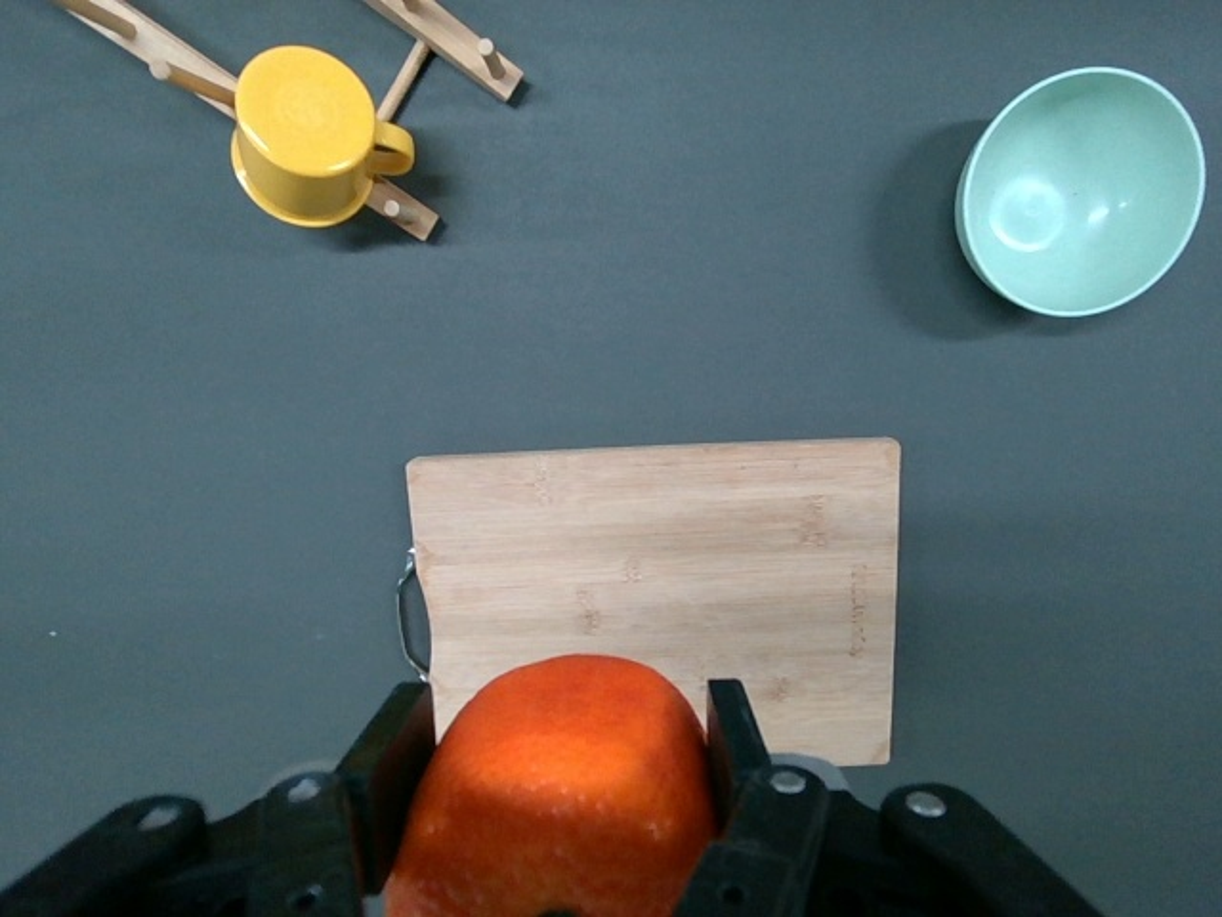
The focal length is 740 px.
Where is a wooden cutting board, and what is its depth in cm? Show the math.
Position in the image: (739, 558)
Edges: (426, 602), (894, 602)
Apparent size = 894 - 426 = 468 px
Physical size ≈ 32.5 cm
Depth = focal length × physical size / apparent size = 740 × 32.5 / 468 = 51.4 cm
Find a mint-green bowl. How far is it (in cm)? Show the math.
Position in the image: (1083, 180)
Edges: (987, 128), (1178, 255)
Apparent size = √((1178 - 987)² + (255 - 128)²) = 229 px
Physical size ≈ 13.4 cm
Depth = focal length × physical size / apparent size = 740 × 13.4 / 229 = 43.3 cm
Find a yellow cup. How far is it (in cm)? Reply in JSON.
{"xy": [312, 144], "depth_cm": 37.0}
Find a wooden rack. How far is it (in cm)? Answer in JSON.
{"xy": [443, 37], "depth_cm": 43.2}
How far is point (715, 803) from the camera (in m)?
0.140
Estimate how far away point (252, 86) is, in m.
0.359
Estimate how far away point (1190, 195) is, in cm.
42.2
